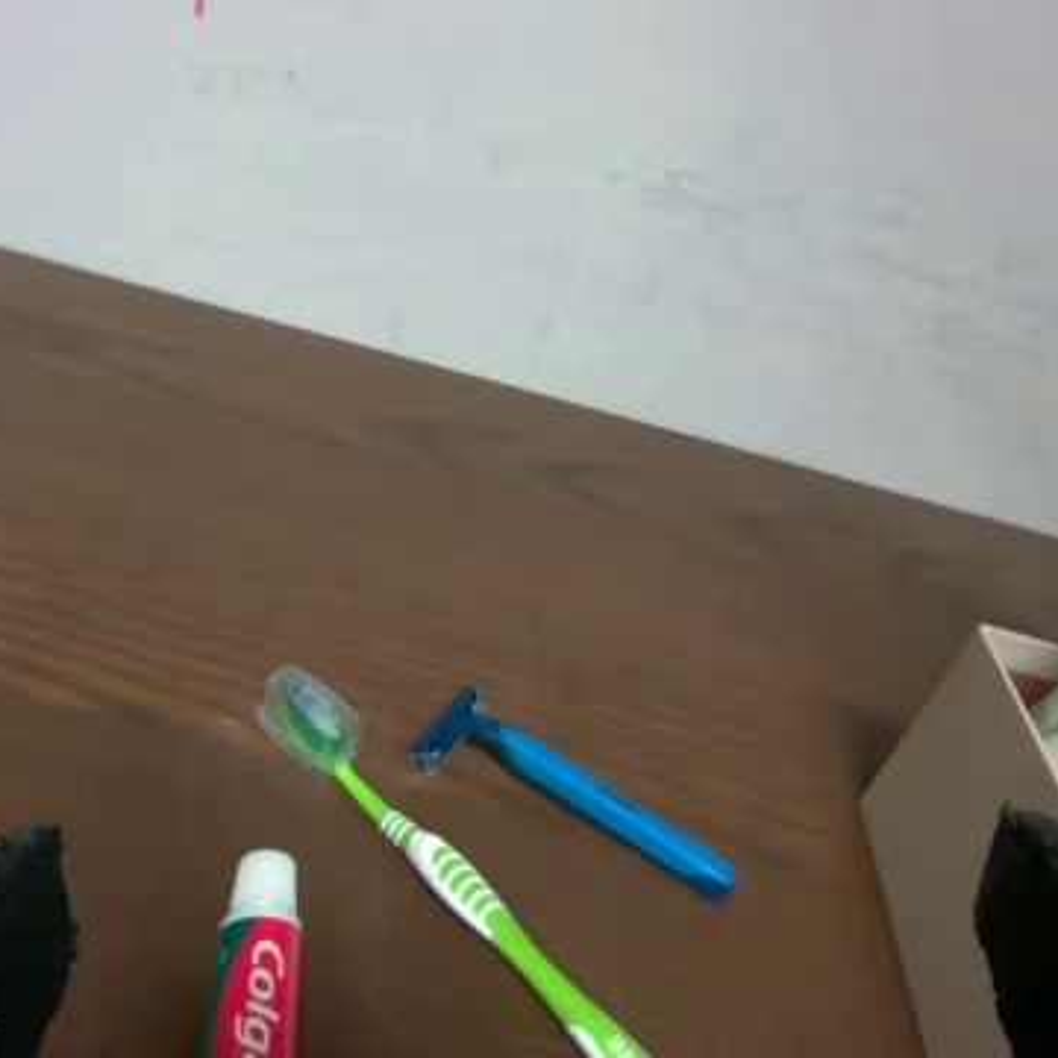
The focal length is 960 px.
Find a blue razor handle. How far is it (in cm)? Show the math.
Location: (627, 821)
Opposite edges: (473, 723), (730, 888)
Size in the image = √((730 − 473)² + (888 − 723)²) = 305 px
Actual size ≈ 10.2 cm
Distance = focal length × actual size / size in the image = 960 × 10.2 / 305 = 32.1 cm
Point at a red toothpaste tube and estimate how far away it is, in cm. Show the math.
Location: (260, 936)
Opposite edges: (221, 953), (297, 955)
Size in the image = √((297 − 221)² + (955 − 953)²) = 76 px
Actual size ≈ 1.9 cm
Distance = focal length × actual size / size in the image = 960 × 1.9 / 76 = 24.0 cm
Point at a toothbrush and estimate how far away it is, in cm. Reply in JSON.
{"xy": [307, 718], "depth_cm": 31.5}
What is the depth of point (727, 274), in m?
0.576
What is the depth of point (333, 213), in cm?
56.9
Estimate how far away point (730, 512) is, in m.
0.555
